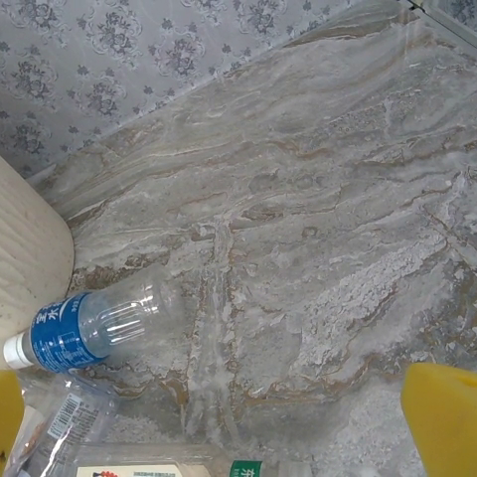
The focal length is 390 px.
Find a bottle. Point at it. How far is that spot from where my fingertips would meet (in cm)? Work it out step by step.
Where the fingertips would meet: at (212, 385), depth ~ 9.3 cm
Bottle: at (75, 332), depth ~ 30.8 cm
Forward = object depth - fingertip depth = 30.8 - 9.3 = 21.5 cm
Right of the fingertips ~ -10.7 cm
Down from the fingertips ~ 3.9 cm
Distance = sqrt(forward**2 + right**2 + down**2) = sqrt(21.5**2 + (-10.7)**2 + 3.9**2) = 24.3 cm
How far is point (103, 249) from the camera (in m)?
0.423
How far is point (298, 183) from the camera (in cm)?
38.2
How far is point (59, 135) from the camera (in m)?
0.528
